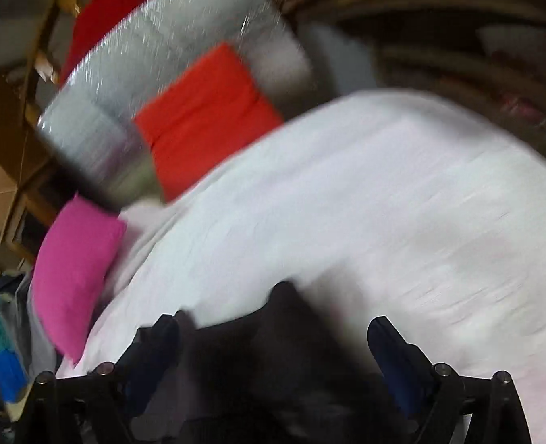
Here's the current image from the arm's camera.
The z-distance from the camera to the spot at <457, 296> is 5.7 in.
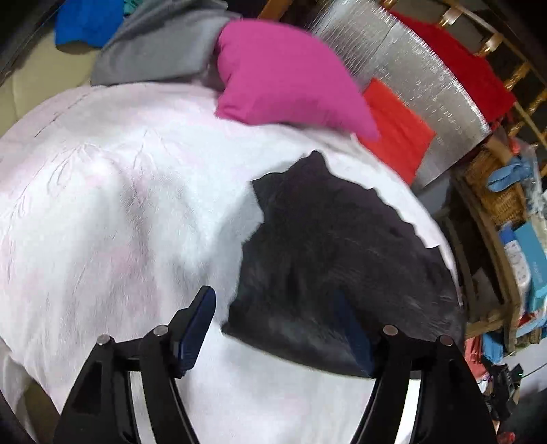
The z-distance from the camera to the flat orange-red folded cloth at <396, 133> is 26.4 in.
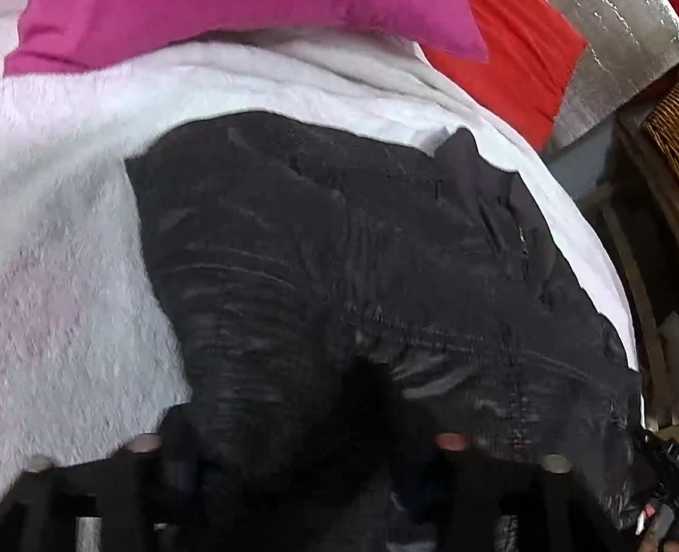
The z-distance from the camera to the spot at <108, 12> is 5.0 in.
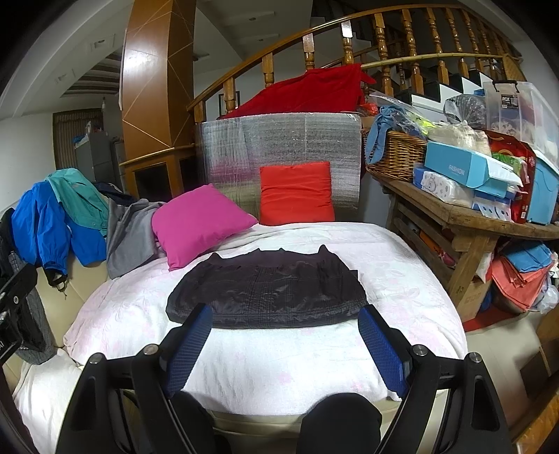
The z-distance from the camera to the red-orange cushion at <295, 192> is 43.7 in.
